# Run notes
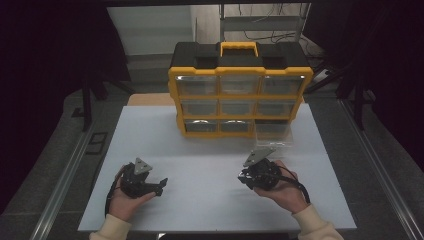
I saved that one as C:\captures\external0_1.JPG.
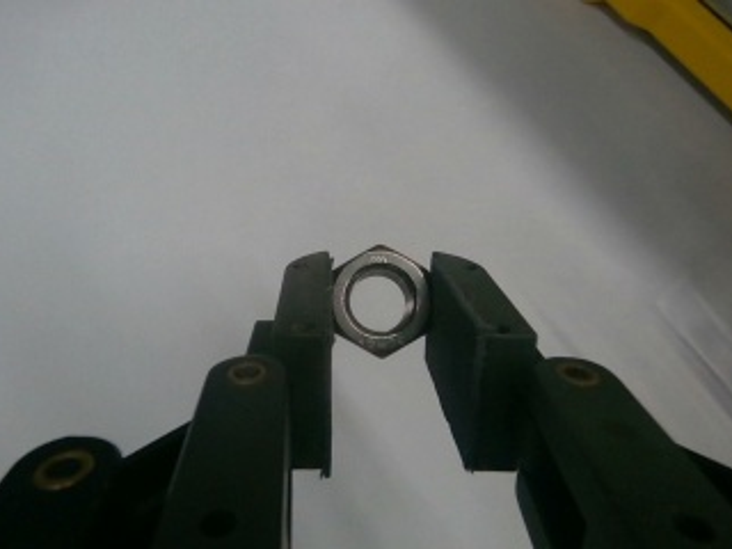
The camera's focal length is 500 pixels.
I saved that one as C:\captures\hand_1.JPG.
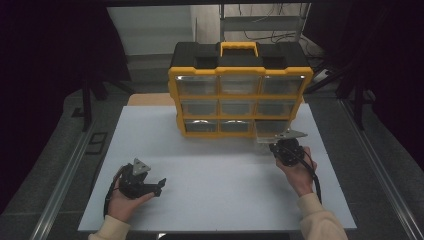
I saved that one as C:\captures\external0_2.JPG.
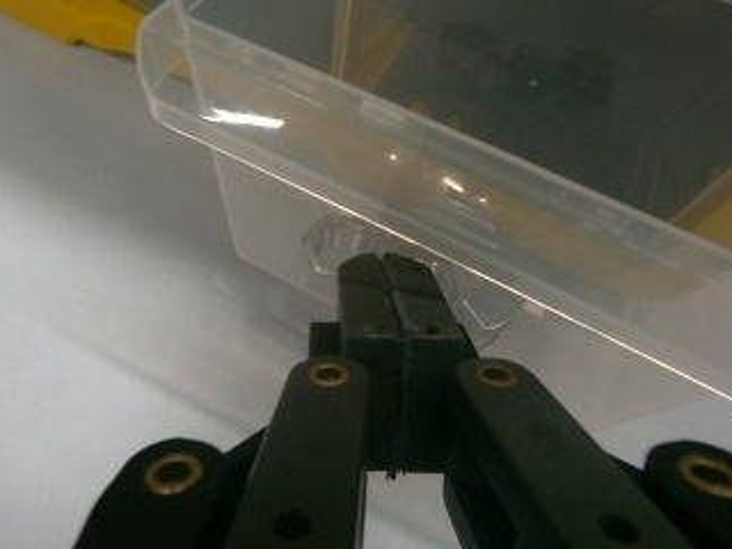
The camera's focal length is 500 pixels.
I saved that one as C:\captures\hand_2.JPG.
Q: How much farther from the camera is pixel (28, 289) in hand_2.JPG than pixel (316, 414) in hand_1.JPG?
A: 83 mm
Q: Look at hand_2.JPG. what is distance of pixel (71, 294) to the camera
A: 161 mm
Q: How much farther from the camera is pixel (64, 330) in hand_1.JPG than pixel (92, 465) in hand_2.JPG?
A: 30 mm
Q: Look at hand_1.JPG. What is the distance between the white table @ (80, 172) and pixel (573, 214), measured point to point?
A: 194 mm
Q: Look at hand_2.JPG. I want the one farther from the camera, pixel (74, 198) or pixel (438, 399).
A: Pixel (74, 198)
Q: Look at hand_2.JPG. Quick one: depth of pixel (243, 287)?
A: 170 mm
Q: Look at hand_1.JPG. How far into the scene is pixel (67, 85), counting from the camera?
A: 198 mm
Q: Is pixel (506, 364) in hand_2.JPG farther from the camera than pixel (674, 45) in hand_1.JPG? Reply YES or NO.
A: NO
